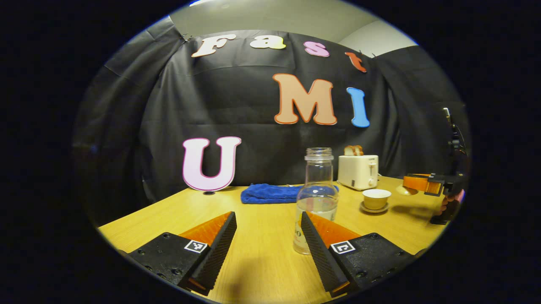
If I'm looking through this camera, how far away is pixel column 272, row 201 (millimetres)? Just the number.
467
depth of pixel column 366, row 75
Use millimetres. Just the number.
755
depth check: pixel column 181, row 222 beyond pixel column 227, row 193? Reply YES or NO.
NO.
